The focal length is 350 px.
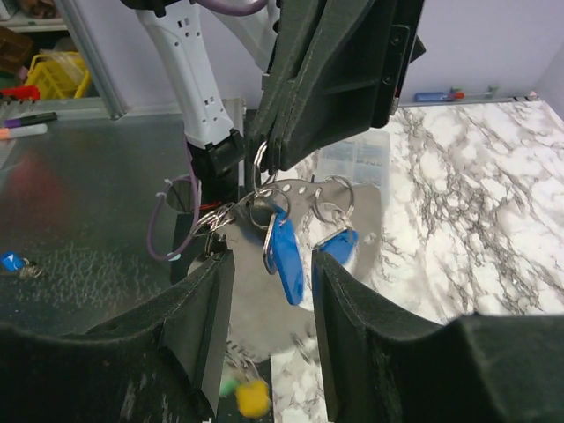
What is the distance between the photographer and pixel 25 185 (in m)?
0.687

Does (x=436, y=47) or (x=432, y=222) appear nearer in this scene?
(x=432, y=222)

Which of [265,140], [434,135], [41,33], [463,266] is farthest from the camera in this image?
[41,33]

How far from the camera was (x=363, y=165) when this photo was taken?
0.656 m

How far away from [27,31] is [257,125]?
7.965 ft

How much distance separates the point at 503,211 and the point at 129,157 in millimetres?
751

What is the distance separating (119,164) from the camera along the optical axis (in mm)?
719

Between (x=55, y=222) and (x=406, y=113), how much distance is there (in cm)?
77.5

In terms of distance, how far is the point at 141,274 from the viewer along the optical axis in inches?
22.30

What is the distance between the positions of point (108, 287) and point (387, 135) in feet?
1.961

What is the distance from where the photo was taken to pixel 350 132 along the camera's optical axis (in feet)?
0.558

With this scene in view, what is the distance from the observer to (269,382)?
47.0 cm

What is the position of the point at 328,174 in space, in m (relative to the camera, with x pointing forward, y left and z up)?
(0.644, -0.081, 0.074)

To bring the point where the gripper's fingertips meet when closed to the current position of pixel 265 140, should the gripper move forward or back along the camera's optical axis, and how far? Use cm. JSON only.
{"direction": "back", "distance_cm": 2.1}

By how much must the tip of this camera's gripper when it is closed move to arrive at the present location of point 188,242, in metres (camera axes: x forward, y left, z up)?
(0.442, 0.159, -0.030)

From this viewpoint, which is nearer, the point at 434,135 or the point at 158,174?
the point at 158,174

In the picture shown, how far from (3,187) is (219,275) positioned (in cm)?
78.1

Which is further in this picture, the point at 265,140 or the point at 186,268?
the point at 186,268

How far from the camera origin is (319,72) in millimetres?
131

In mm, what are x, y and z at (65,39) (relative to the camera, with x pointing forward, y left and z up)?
(2019, 1296, 1035)

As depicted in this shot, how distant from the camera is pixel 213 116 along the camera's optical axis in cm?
50.9

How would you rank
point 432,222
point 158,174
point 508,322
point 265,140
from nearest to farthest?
point 508,322, point 265,140, point 432,222, point 158,174

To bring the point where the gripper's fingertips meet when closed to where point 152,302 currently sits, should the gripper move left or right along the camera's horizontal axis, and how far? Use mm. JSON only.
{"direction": "left", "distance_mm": 29}

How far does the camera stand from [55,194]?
2.205ft

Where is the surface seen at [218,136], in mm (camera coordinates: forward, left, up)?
(533, 101, 120)

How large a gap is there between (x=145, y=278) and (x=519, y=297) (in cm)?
59.6

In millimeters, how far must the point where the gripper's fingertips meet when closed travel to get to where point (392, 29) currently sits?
121
